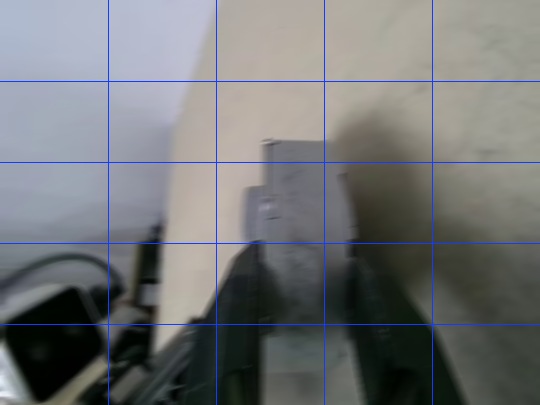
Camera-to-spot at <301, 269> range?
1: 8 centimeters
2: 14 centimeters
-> 1
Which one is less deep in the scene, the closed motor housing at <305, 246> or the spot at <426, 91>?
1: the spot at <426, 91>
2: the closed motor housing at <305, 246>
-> 2
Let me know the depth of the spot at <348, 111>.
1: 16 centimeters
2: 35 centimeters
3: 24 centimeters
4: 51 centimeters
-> 1
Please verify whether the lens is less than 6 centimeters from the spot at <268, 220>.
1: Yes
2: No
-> 2
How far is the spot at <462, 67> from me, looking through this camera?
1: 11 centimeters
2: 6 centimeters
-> 1
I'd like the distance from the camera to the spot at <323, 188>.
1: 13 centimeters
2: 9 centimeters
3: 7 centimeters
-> 2
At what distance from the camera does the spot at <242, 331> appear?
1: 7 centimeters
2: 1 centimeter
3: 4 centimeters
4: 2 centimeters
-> 1
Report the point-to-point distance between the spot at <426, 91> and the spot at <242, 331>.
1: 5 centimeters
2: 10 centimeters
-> 2
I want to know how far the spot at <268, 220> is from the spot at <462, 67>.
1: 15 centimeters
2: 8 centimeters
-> 2
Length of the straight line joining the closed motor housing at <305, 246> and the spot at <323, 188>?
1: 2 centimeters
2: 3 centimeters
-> 1
